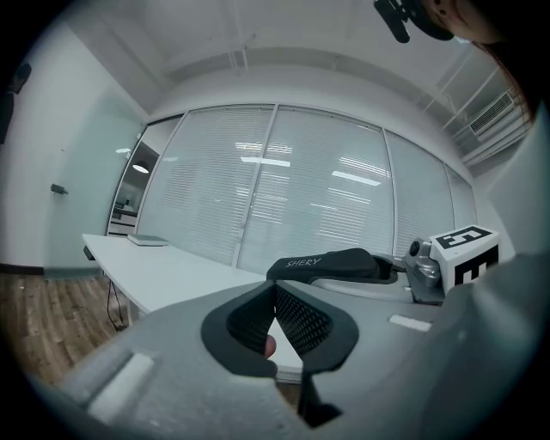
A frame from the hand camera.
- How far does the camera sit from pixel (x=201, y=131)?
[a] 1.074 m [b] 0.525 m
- [a] 1.074 m
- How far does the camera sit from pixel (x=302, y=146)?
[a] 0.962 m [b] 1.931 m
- [a] 0.962 m
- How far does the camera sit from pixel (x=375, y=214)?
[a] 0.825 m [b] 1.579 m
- [a] 0.825 m
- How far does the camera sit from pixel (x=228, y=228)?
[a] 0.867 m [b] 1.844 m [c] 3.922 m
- [a] 0.867 m
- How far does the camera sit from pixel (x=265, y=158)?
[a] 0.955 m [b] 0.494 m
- [a] 0.955 m
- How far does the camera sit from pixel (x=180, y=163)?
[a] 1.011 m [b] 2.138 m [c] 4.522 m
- [a] 1.011 m
